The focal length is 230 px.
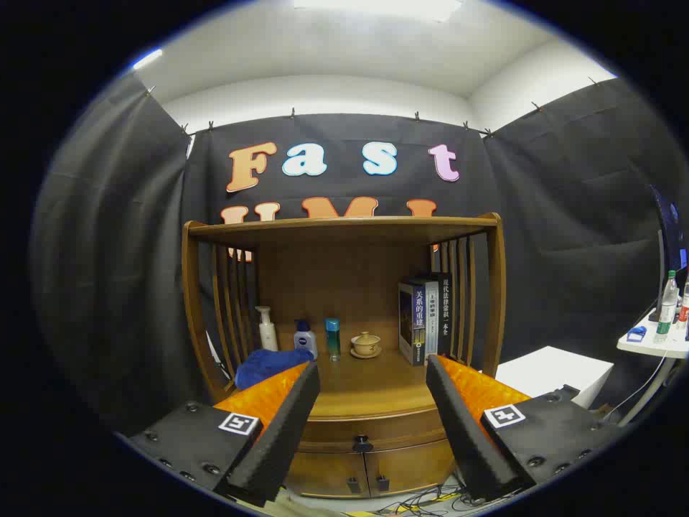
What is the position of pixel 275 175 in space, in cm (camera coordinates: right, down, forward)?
(-35.7, -47.7, 108.5)

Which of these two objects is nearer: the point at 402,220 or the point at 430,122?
the point at 402,220

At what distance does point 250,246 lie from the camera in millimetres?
575

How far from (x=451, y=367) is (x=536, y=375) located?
0.757 metres

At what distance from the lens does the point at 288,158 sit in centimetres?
109.9

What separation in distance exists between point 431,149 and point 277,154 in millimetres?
864

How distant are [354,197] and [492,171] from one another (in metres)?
0.963

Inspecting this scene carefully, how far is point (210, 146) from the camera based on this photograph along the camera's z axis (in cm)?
110.0

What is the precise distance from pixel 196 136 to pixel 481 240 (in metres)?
1.895

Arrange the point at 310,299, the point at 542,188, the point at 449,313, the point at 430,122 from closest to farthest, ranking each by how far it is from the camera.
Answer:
the point at 449,313 → the point at 310,299 → the point at 542,188 → the point at 430,122

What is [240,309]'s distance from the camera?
1.783 ft

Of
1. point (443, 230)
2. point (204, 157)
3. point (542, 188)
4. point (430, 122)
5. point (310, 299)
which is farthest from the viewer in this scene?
point (430, 122)

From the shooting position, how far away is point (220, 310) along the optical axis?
0.438m

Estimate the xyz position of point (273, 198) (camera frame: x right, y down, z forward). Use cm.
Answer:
(-35.0, -33.2, 107.2)

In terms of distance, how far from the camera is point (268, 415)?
3.06 inches

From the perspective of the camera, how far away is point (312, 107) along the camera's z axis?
1.255m

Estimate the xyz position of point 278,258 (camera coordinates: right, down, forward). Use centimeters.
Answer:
(-19.9, 0.0, 69.4)

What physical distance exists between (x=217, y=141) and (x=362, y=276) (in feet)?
4.201

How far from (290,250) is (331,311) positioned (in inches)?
9.55

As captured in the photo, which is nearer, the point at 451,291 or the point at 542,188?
the point at 451,291

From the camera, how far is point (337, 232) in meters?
0.437

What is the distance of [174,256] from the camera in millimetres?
967

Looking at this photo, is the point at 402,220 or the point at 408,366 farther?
the point at 408,366
